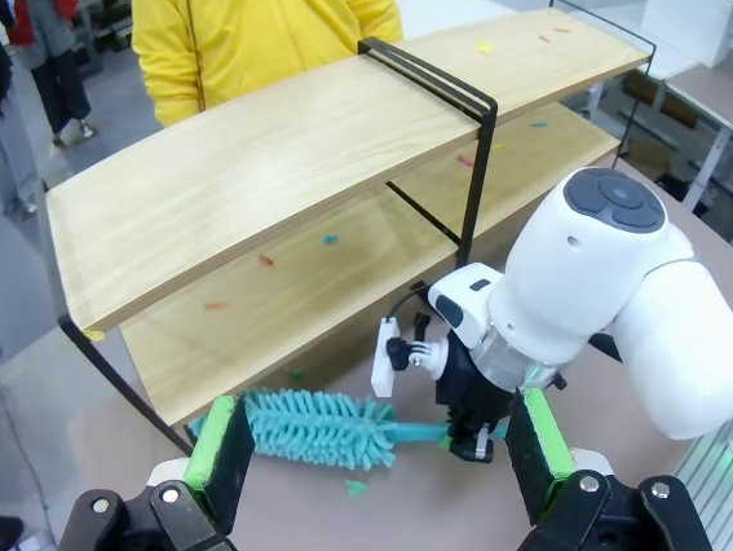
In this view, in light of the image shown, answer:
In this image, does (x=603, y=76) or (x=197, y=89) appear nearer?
(x=603, y=76)

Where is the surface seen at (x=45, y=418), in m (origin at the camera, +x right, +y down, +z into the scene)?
(-1.093, 0.483, 1.283)

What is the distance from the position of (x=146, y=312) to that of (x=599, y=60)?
0.678 meters

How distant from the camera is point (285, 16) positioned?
2.007 feet

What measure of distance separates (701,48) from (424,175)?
4.747 ft

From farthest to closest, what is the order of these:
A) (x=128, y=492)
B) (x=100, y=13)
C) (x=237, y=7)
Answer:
(x=100, y=13)
(x=237, y=7)
(x=128, y=492)

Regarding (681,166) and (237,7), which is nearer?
(237,7)

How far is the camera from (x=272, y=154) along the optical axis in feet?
1.359

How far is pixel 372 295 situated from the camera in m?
0.534

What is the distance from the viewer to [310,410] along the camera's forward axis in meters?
0.523

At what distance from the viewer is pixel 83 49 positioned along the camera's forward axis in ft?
9.413

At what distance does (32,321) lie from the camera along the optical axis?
153.9cm

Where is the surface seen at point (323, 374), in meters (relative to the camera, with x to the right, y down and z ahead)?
(-0.060, 0.139, 0.647)

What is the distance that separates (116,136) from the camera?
227.1cm

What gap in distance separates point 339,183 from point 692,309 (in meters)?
0.285

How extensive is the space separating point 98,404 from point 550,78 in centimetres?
76.8

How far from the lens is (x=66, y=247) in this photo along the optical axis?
13.91 inches

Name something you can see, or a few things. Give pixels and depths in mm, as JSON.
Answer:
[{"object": "shelves", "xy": [282, 157], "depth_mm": 410}, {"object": "teal fluffy duster", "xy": [313, 426], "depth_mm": 510}]
